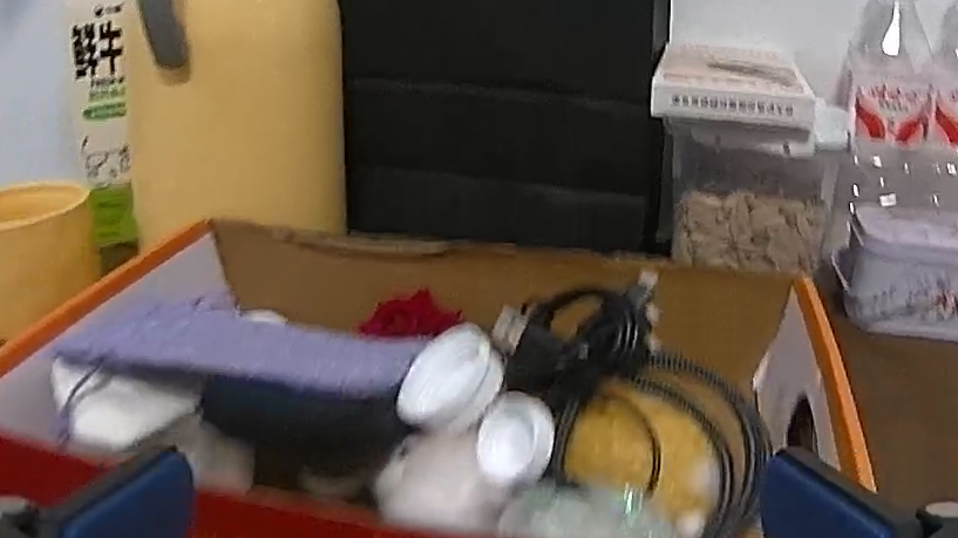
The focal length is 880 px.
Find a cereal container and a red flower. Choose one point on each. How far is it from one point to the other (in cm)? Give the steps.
Cereal container: at (749, 177), depth ≈ 52.8 cm
Red flower: at (409, 314), depth ≈ 44.6 cm
Gap in the image plane ≈ 21.9 cm
Depth gap = 52.8 - 44.6 = 8.2 cm
Total distance = sqrt(gap in the image plane^2 + depth gap^2) = sqrt(21.9^2 + 8.2^2) = 23.4 cm
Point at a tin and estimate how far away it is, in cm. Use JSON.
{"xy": [925, 288], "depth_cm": 50.4}
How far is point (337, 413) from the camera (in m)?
0.30
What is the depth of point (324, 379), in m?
0.31
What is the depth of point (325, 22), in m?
0.51
